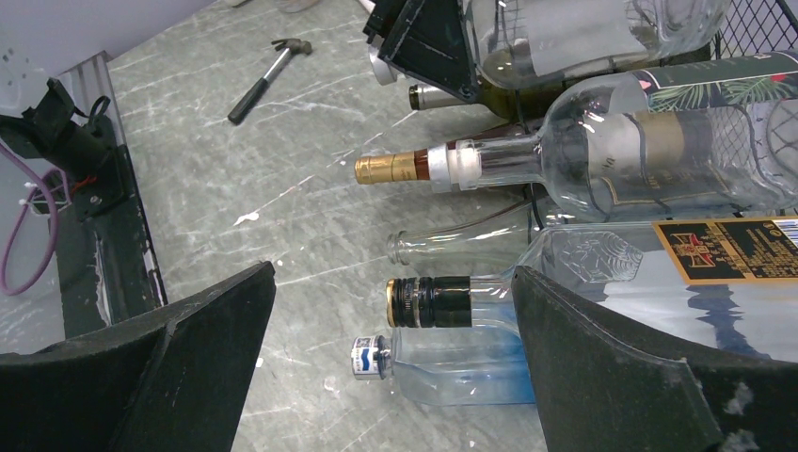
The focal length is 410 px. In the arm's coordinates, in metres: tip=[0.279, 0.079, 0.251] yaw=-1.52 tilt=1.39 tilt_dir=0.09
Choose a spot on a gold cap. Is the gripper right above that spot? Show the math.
Gold cap: pixel (383, 169)
Spot straight below the gripper: (457, 379)
Offset right in the image ~ -0.056 m
Offset up in the image ~ 0.191 m
Image right, in the arm's axes = (cos(yaw), sin(yaw)) = (cos(-1.52), sin(-1.52)) = (0.051, -0.999)
Image up, in the arm's axes = (-sin(yaw), cos(yaw)) = (0.999, 0.051)
Move = offset right * image right + offset up * image up = -0.056 * (0.051, -0.999) + 0.191 * (0.999, 0.051) = (0.188, 0.066) m
Goal = tip + move = (0.279, 0.079) + (0.188, 0.066) = (0.467, 0.145) m
Length of the move = sqrt(0.188**2 + 0.066**2) = 0.199 m
Lined up (within 0.02 m)? 0.199 >= 0.02, so no
